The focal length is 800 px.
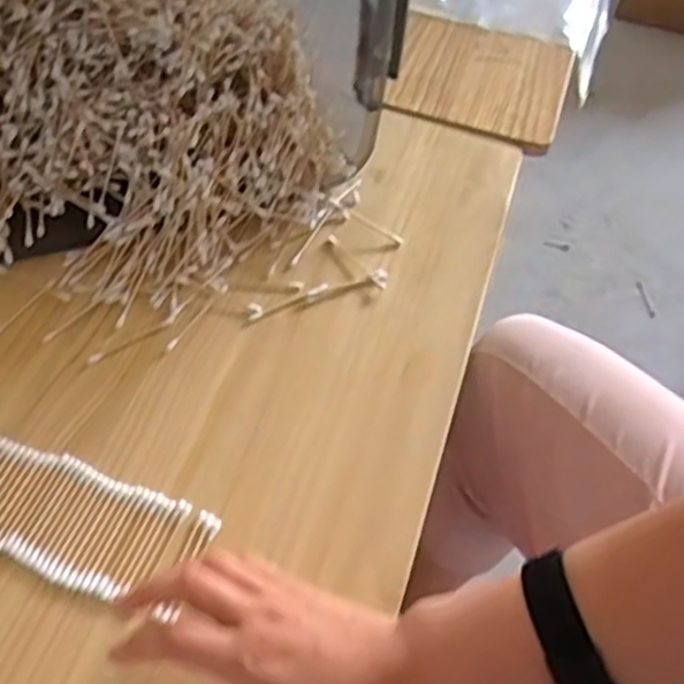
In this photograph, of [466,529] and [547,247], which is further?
[547,247]

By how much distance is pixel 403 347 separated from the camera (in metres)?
0.620

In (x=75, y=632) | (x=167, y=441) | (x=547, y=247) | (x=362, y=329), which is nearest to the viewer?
(x=75, y=632)

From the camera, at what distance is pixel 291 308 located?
0.625 m

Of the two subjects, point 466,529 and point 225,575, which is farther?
point 466,529

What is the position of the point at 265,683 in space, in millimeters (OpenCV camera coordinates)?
(-38, 169, 403)

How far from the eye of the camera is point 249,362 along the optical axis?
597 millimetres

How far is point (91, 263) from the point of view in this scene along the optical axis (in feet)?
2.037

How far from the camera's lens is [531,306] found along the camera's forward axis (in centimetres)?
136.3

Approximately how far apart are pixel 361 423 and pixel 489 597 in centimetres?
20.7

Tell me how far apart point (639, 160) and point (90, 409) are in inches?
50.65

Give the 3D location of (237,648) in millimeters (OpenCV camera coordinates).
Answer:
(-53, 154, 407)

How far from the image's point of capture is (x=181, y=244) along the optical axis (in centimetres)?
63.7

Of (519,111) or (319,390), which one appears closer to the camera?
(319,390)

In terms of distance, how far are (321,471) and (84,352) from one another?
0.636 feet

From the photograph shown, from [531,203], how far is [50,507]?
1.137m

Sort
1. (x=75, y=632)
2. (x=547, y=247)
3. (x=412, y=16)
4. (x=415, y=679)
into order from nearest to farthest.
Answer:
(x=415, y=679) < (x=75, y=632) < (x=412, y=16) < (x=547, y=247)

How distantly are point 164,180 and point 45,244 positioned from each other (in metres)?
0.108

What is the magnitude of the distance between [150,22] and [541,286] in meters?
0.928

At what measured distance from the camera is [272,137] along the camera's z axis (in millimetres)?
676

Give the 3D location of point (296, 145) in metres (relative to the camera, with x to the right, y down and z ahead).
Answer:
(-0.039, -0.169, 0.677)

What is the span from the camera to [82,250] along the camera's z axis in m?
0.628

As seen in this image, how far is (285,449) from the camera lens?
1.876 ft
